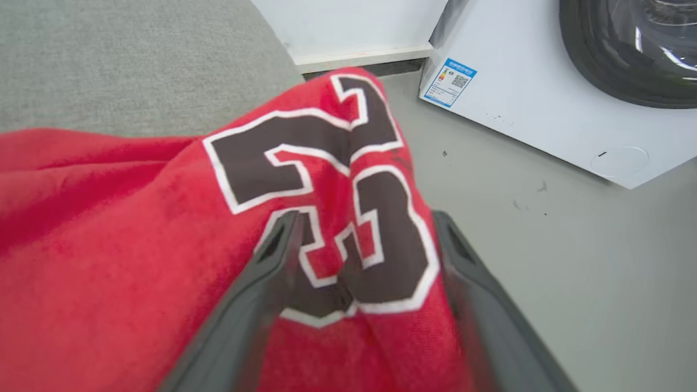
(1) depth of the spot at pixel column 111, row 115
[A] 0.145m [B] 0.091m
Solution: A
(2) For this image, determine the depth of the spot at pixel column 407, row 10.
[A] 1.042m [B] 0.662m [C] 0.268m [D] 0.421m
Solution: B
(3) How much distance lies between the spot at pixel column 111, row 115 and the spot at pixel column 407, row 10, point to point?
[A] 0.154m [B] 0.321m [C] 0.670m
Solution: C
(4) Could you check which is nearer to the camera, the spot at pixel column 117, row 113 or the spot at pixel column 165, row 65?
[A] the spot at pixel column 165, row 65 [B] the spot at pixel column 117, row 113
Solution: B
